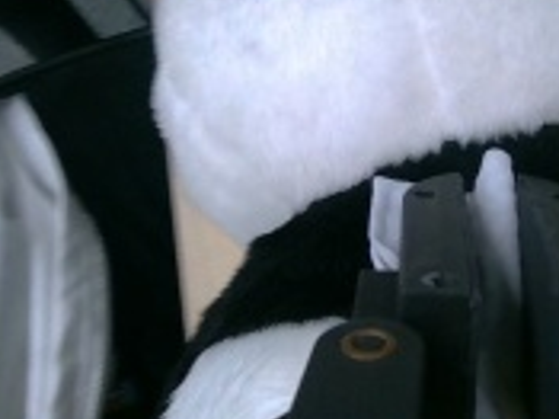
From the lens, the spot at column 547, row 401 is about 7.4 cm away.
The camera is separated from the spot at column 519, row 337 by 8.6 cm.
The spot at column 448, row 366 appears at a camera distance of 7.3 cm.
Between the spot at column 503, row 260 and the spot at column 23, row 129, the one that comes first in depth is the spot at column 503, row 260.
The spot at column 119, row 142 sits 37.5 cm from the camera.
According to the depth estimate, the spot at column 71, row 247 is 33.1 cm from the camera.
